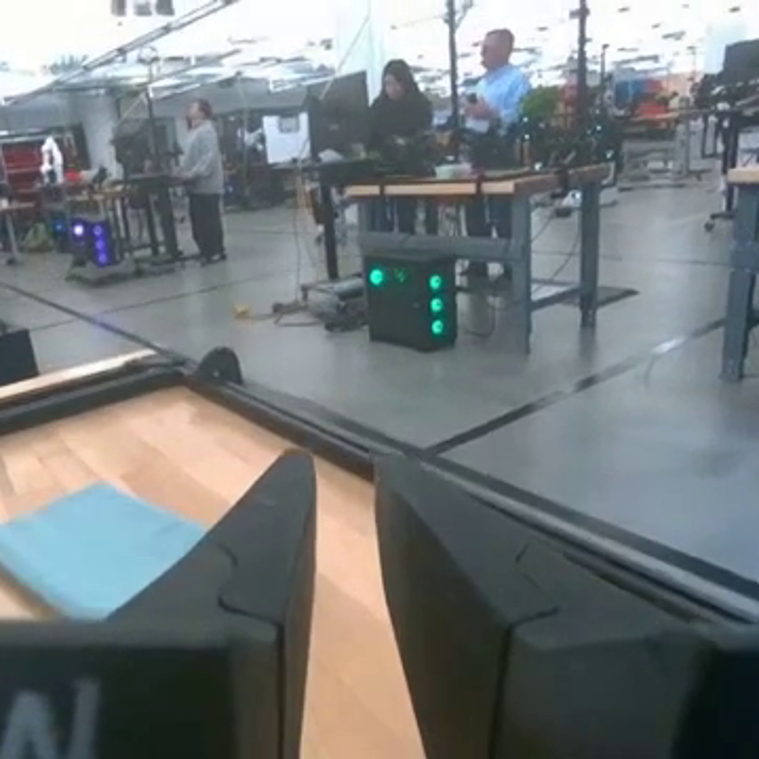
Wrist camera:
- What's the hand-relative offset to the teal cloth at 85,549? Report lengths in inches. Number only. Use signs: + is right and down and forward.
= -5.7, +8.6, +11.7
